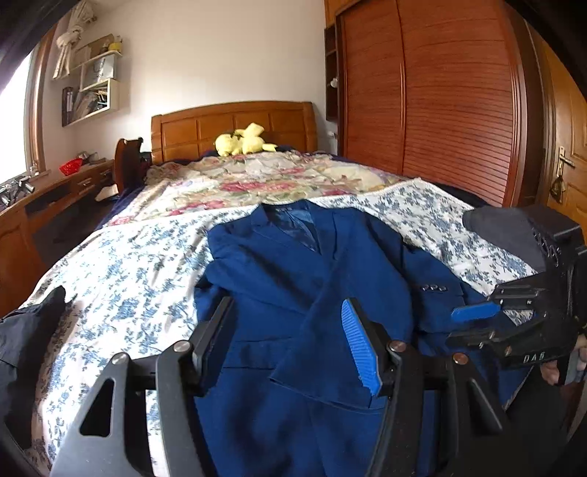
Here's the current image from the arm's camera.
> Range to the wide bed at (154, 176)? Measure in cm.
126.6
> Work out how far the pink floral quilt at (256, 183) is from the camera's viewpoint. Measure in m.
1.087
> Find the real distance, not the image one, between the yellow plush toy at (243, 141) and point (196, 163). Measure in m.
0.415
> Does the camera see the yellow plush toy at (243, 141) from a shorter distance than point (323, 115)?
Yes.
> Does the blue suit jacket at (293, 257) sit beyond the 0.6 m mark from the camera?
No.
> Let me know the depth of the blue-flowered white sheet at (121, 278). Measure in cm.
38.0
